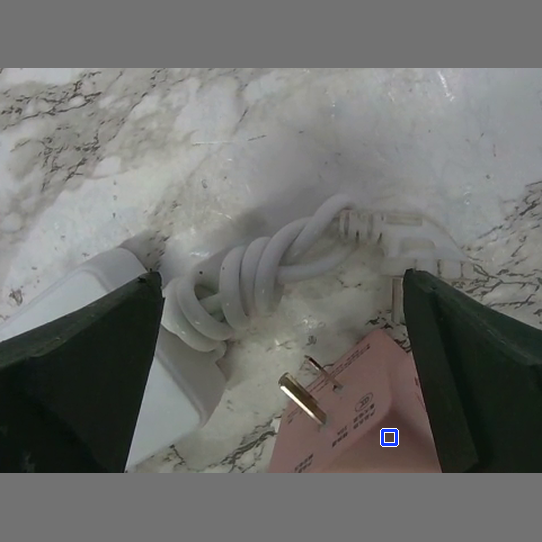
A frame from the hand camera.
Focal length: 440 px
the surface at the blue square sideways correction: Right by 3.1cm
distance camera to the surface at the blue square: 12.8cm
